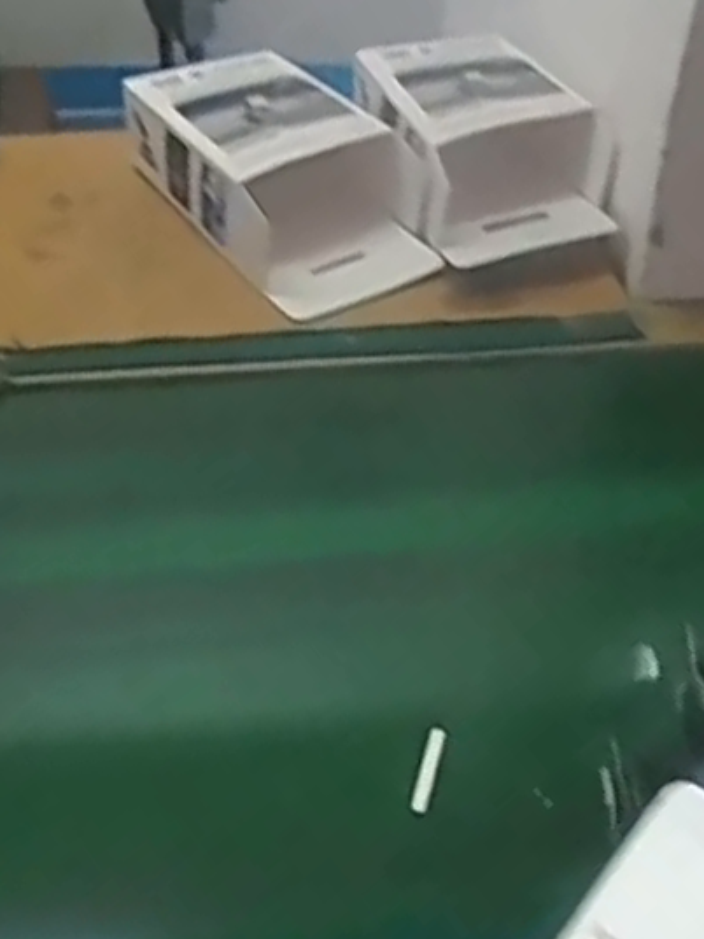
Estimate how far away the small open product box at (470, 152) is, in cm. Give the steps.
Edge pixels: (454, 37), (509, 260)
Actual size ≈ 18.2 cm
Size in pixels = √((509 - 454)² + (260 - 37)²) = 230 px
Focal length ≈ 1160 px
Depth = focal length · actual size / size in pixels = 1160 · 18.2 / 230 = 91.8 cm
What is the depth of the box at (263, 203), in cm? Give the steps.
Edge pixels: (229, 56), (330, 317)
Actual size ≈ 21.1 cm
Size in pixels = √((330 - 229)² + (317 - 56)²) = 280 px
Depth = focal length · actual size / size in pixels = 1160 · 21.1 / 280 = 87.4 cm
